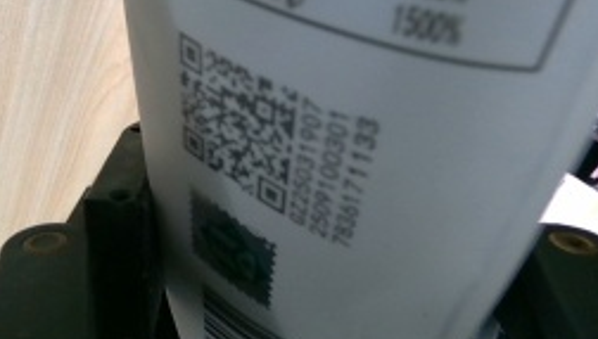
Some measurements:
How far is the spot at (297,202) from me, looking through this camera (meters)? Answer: 0.063
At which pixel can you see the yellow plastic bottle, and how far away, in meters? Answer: Can't see any yellow plastic bottle
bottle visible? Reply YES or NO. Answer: YES
